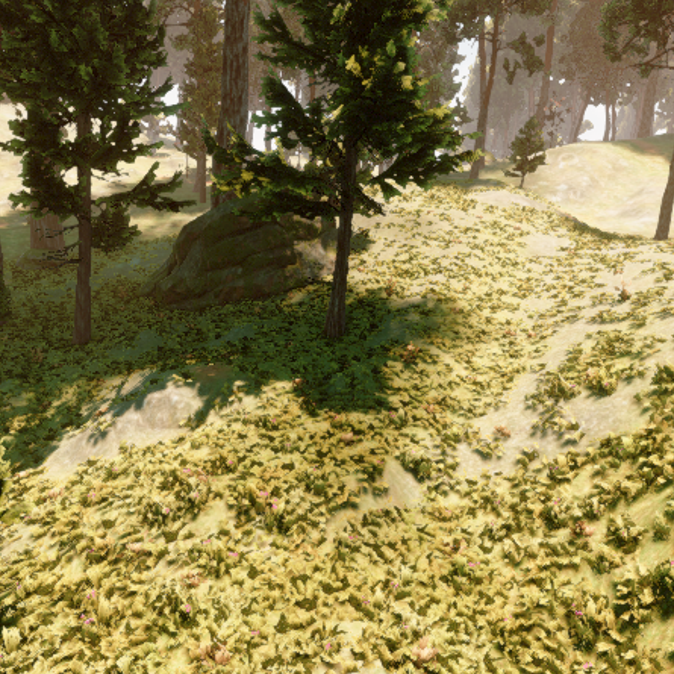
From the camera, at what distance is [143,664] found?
805cm

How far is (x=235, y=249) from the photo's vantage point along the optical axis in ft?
77.4

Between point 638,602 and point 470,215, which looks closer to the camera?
point 638,602

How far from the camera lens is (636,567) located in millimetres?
8466

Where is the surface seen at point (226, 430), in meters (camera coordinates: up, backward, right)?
(-2.52, -13.95, -3.06)

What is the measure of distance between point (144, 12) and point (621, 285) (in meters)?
22.7

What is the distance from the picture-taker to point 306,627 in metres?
8.57

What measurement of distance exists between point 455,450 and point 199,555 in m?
6.70

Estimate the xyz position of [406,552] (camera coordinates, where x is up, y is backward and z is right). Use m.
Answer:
(-4.35, -10.53, 1.45)

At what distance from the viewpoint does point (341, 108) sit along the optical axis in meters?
12.6

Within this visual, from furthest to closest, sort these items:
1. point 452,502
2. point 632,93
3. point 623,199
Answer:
point 632,93 → point 623,199 → point 452,502

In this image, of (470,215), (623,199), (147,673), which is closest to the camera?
(147,673)

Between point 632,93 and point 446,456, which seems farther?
point 632,93

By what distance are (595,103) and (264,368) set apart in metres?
67.2

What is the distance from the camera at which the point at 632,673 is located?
24.0ft

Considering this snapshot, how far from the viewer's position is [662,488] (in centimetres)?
915

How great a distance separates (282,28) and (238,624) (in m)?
17.1

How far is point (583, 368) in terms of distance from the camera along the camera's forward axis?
1352 cm

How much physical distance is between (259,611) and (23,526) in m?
6.75

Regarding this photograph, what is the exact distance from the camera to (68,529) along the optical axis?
11.3 meters

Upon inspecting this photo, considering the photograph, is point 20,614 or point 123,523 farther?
point 123,523

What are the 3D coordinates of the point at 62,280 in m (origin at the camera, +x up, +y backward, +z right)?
(3.58, -29.86, -16.74)

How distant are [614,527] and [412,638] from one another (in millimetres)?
4151
